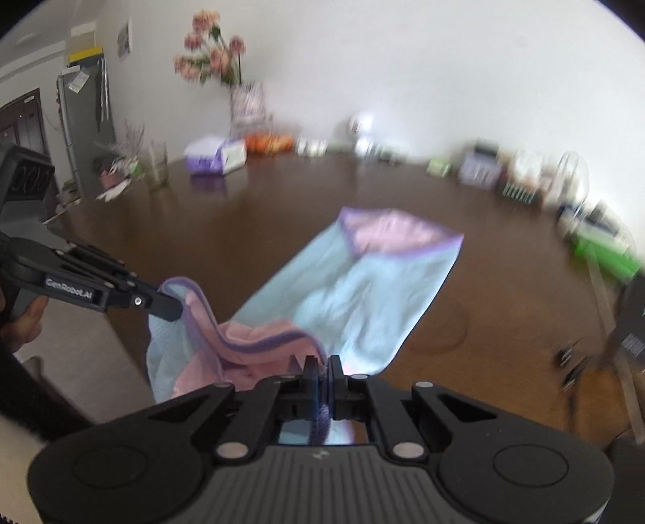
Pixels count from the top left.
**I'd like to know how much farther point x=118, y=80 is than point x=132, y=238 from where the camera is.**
137.7 centimetres

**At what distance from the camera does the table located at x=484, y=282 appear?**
30.6 centimetres

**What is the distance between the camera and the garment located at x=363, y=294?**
28.8 centimetres

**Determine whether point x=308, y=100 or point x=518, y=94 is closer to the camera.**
point x=518, y=94

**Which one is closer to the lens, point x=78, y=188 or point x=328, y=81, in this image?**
point x=328, y=81

